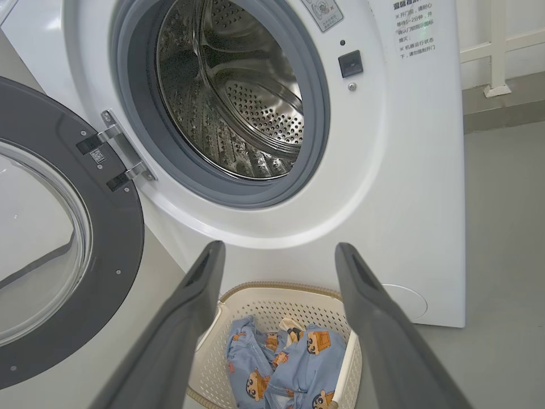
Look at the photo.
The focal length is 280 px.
Between the spot at pixel <314, 197> and the spot at pixel <403, 167>, the nearer to the camera turns out to be the spot at pixel <403, 167>.
From the camera's viewpoint, the closer of the spot at pixel <55, 214> and the spot at pixel <130, 235> is the spot at pixel <55, 214>.
The spot at pixel <533, 236> and the spot at pixel <516, 347> are 25.2 centimeters apart.
Seen from the camera, the spot at pixel <516, 347> lies at a depth of 40.3 centimeters.
